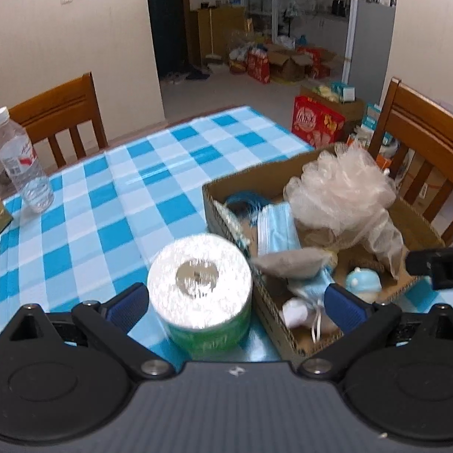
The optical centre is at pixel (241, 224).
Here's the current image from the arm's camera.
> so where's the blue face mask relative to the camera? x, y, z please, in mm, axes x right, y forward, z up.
52, 355, -9
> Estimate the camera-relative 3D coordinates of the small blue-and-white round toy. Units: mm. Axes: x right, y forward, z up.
145, 286, -69
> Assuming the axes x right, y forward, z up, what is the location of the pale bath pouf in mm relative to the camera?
119, 302, 39
